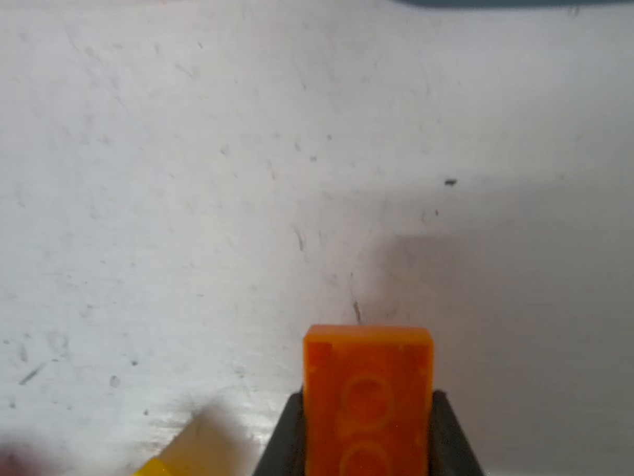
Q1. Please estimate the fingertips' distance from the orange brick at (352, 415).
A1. 2.1 cm

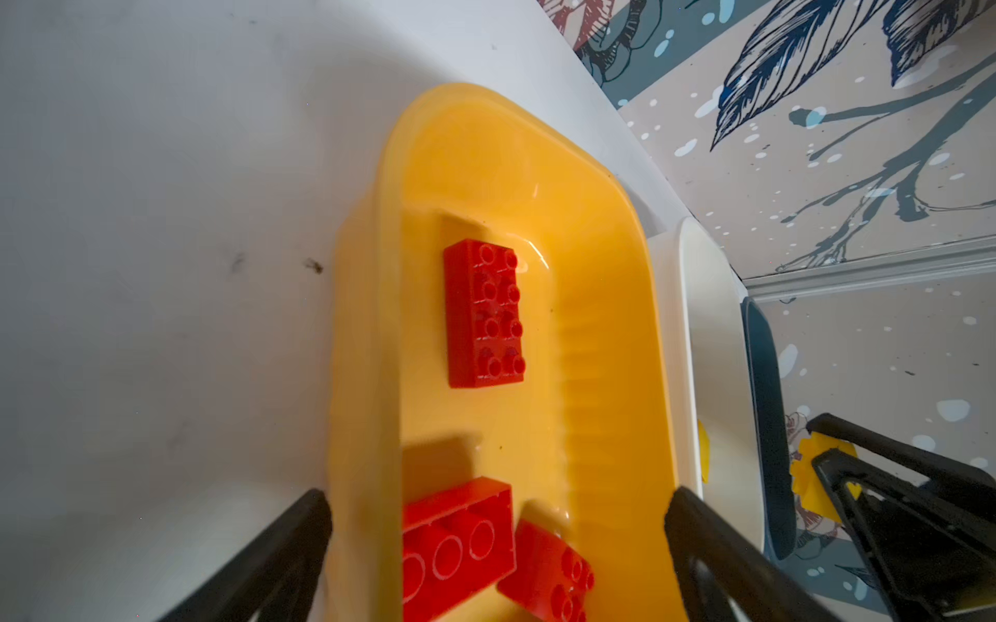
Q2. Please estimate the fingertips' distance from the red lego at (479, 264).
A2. 9.6 cm

